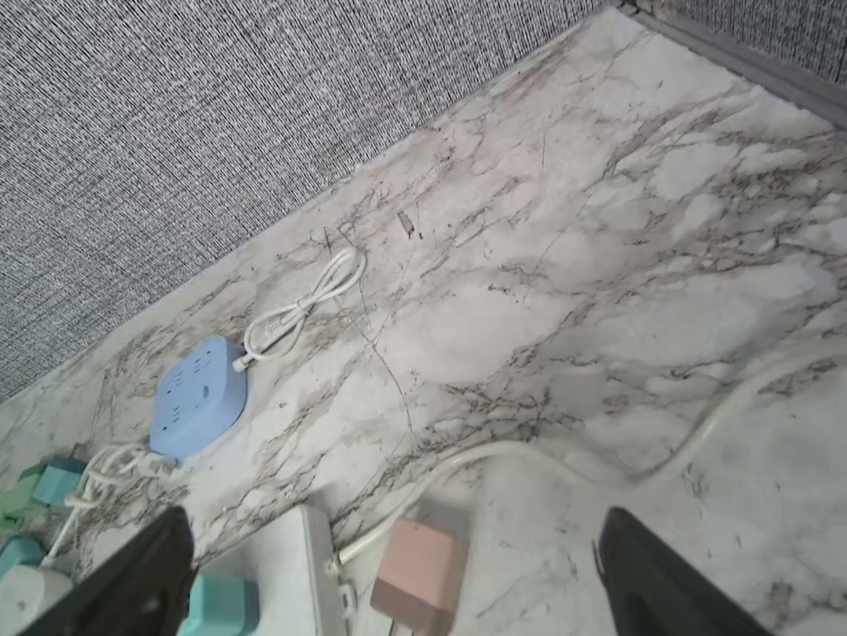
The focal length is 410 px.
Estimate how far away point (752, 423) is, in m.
0.21
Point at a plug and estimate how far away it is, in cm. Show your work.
Position in the image: (422, 569)
Opposite edges: (374, 582), (456, 608)
Span in the image = √((456 - 374)² + (608 - 582)²) = 86 px
Actual span ≈ 4.7 cm
Depth = focal length · actual span / span in the image = 410 · 4.7 / 86 = 22.4 cm
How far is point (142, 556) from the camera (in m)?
0.08
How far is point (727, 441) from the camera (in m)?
0.21
